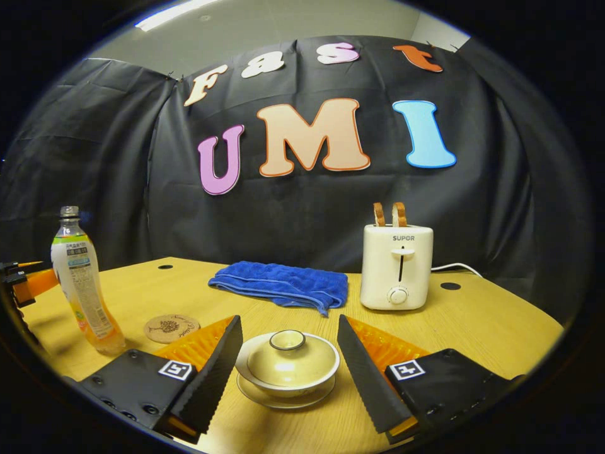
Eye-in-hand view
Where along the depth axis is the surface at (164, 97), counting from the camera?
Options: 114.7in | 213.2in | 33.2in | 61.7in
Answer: 33.2in
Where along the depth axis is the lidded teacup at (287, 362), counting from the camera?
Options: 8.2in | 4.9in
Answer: 4.9in
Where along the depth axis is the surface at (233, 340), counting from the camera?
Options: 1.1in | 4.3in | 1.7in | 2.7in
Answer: 4.3in
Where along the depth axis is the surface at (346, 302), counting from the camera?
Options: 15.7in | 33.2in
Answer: 15.7in
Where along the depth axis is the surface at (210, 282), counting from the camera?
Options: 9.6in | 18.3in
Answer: 18.3in
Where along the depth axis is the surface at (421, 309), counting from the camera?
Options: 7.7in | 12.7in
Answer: 12.7in
